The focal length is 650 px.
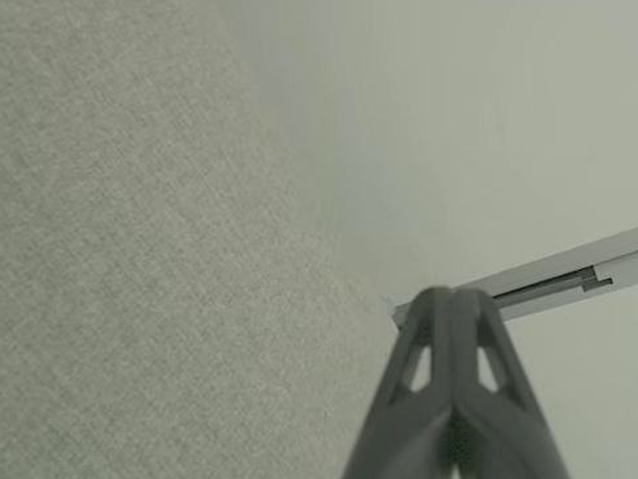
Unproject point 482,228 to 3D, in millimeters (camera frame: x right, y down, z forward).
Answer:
(184, -13, 714)

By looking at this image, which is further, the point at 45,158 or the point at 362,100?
the point at 362,100

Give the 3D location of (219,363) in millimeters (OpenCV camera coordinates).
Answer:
(-37, 48, 260)

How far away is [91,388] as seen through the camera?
0.209 meters

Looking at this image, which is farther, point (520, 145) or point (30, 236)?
point (520, 145)

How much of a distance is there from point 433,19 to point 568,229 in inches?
10.56

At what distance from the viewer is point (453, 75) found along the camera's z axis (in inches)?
26.01

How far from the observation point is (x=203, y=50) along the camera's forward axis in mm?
347

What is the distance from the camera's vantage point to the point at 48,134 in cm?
23.4

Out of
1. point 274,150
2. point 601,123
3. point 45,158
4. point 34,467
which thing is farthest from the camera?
point 601,123

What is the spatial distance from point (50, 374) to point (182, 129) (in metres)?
0.132

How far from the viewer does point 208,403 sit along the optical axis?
247mm

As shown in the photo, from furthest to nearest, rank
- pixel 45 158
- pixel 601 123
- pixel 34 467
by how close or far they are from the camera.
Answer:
pixel 601 123 → pixel 45 158 → pixel 34 467

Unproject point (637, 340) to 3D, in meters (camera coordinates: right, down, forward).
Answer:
(0.360, 0.115, 0.678)

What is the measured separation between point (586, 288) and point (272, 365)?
1.711 ft

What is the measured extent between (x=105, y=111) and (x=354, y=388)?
0.584ft

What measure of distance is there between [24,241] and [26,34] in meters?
0.078

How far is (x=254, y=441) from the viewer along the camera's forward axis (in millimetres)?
260

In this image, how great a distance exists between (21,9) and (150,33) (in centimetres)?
7.1

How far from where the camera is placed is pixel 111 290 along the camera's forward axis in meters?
0.230

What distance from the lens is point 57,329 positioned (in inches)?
8.16

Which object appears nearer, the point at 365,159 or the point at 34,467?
the point at 34,467

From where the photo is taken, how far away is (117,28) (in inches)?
11.43
